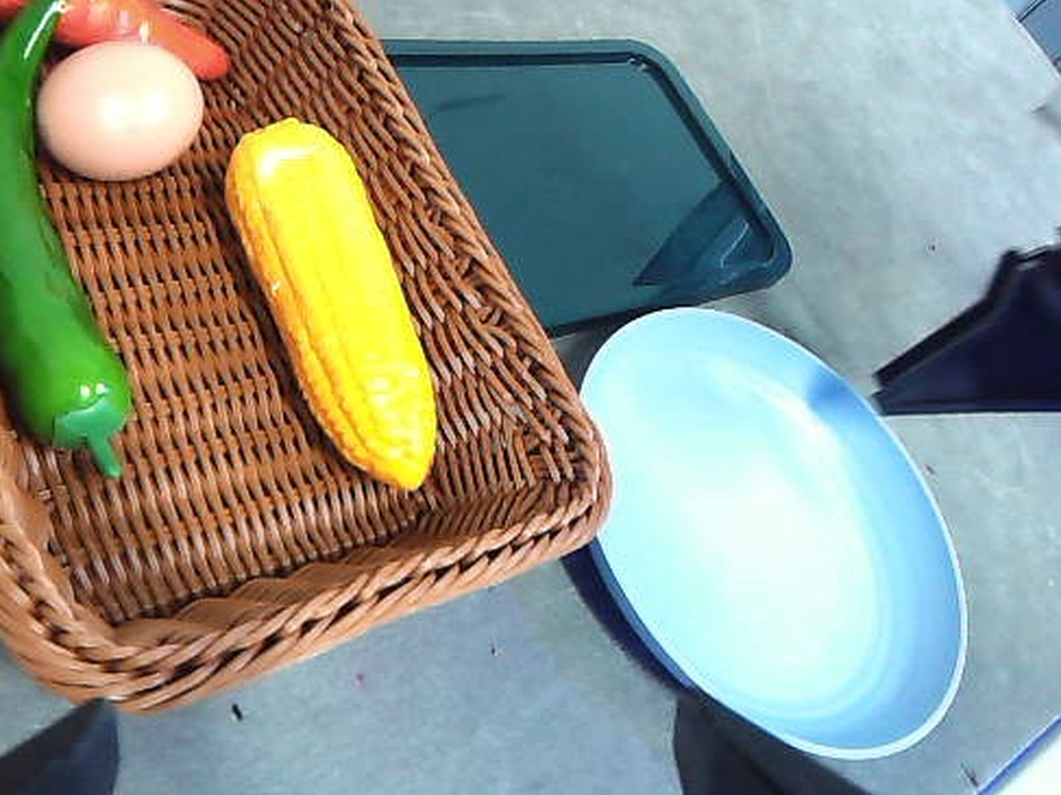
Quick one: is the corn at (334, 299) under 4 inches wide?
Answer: Yes
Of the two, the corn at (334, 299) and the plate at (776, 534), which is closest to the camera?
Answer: corn
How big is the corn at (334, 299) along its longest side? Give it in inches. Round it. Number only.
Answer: 5
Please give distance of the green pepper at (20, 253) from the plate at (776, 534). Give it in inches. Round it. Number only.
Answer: 13
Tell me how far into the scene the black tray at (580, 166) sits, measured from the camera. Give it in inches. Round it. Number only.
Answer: 20
